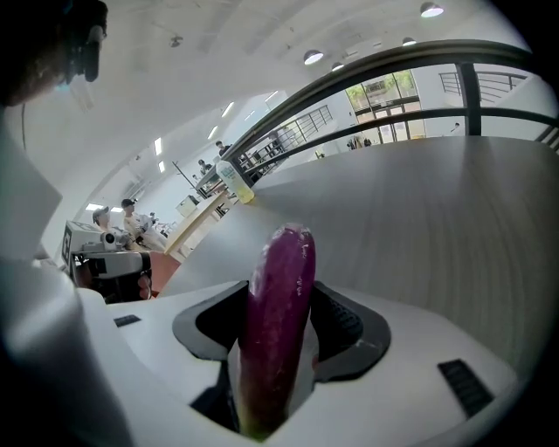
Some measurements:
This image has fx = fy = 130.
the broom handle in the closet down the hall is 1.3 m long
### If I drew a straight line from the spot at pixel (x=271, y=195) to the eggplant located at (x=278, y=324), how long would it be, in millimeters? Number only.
396

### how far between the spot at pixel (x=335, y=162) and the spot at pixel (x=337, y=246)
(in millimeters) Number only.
295

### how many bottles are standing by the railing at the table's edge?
just one

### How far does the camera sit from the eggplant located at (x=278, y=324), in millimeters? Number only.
75

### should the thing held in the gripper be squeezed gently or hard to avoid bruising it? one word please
gently

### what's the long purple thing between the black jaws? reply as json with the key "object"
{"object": "eggplant"}

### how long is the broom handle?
1.3 m

